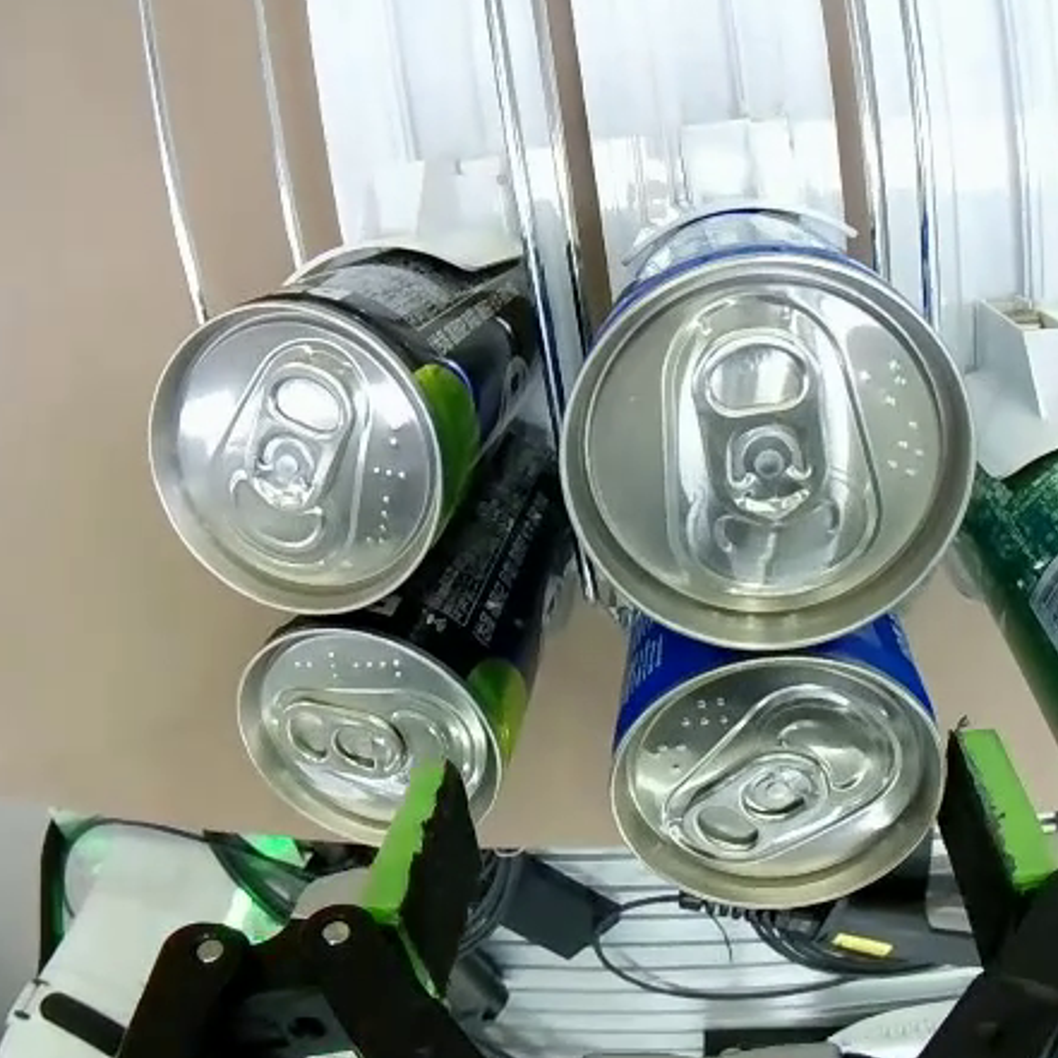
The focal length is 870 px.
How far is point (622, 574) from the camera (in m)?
0.112
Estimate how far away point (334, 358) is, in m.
0.122
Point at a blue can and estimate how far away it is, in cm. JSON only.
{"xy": [776, 780], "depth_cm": 12.4}
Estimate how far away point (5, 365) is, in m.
0.258
